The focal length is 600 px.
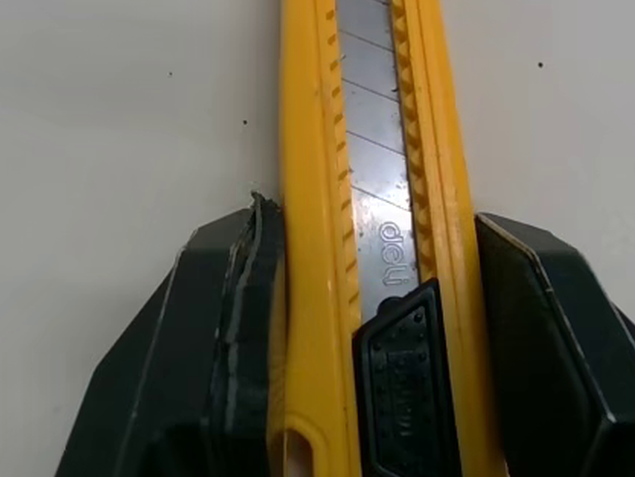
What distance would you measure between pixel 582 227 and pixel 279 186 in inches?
1.90

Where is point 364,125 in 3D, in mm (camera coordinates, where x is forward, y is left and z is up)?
(103, -8, 20)

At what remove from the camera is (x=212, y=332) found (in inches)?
2.56

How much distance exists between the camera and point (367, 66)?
107mm

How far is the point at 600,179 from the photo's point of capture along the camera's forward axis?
0.10m

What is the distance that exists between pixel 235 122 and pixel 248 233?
0.85 inches

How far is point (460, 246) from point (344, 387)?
0.03 m

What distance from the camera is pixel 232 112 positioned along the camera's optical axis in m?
0.10

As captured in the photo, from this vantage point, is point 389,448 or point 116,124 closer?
point 389,448

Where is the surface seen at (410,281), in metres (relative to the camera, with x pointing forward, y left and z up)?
(0.092, -0.014, -0.007)

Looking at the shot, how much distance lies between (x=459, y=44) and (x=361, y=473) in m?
0.07

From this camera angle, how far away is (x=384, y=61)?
108 mm

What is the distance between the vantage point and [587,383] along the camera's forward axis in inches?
2.38

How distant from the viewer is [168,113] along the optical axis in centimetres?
10.8

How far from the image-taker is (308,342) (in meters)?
0.09

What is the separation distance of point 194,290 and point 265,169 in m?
0.03

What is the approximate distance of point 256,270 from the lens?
0.257ft

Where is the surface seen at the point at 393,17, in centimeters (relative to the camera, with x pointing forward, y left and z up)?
(11.0, -1.4, 4.1)

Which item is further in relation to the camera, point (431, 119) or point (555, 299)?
point (431, 119)

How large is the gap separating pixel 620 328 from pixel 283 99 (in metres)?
0.07

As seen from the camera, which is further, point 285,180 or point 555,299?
point 285,180
